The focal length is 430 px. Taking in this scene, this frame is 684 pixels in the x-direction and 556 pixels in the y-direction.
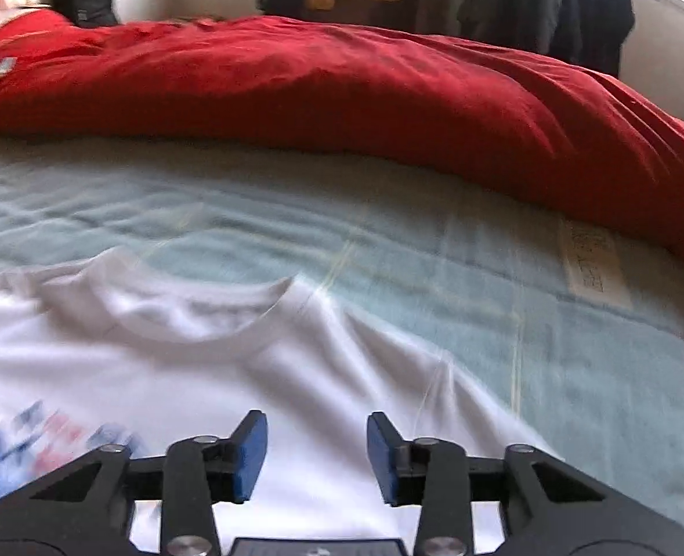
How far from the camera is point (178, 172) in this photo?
17.84 inches

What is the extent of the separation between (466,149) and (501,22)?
2.926ft

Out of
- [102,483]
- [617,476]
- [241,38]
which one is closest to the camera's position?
[102,483]

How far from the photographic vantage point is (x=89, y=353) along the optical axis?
24.6cm

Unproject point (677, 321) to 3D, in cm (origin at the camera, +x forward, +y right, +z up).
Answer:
(34.5, 34.8, -3.3)

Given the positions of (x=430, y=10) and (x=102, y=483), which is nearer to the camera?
(x=102, y=483)

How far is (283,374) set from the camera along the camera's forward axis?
248 millimetres

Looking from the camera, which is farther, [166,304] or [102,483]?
[166,304]

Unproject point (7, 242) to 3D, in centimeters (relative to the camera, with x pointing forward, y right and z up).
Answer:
(34.8, -34.3, 4.6)

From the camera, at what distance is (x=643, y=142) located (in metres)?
0.41

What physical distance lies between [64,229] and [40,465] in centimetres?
26.5

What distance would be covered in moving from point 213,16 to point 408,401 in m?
2.48

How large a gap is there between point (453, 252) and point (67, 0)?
1.86 meters

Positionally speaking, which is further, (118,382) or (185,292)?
(185,292)

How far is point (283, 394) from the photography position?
0.777 feet

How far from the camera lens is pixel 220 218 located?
384 mm

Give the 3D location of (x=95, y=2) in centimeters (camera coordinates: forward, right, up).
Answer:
(134.4, -101.3, 121.8)

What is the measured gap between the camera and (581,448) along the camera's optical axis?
0.23 m

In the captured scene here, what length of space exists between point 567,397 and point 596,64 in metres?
1.66

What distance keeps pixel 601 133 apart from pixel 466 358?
1.129 ft

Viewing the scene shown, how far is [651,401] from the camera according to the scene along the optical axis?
0.878ft

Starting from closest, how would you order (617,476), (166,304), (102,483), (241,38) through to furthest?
1. (102,483)
2. (617,476)
3. (166,304)
4. (241,38)

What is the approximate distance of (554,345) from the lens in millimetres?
303
